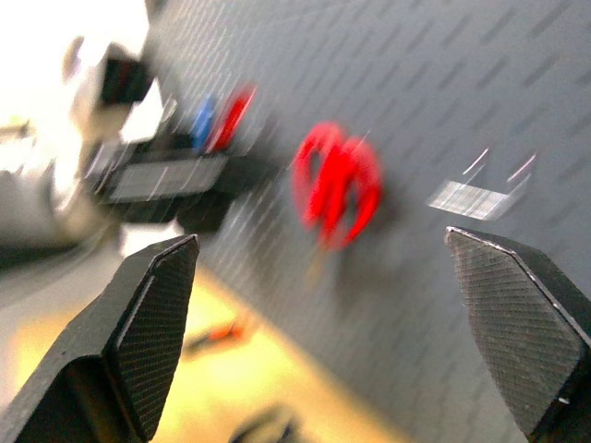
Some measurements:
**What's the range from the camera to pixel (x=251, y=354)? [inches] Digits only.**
17.3

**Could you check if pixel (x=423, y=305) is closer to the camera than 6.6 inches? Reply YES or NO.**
NO

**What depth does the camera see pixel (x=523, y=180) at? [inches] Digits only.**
8.6

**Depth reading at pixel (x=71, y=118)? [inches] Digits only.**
8.5

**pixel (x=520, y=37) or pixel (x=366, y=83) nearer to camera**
pixel (x=520, y=37)

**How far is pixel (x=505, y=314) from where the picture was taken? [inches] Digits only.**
3.1

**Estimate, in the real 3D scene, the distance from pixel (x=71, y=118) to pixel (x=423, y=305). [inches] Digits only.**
11.0

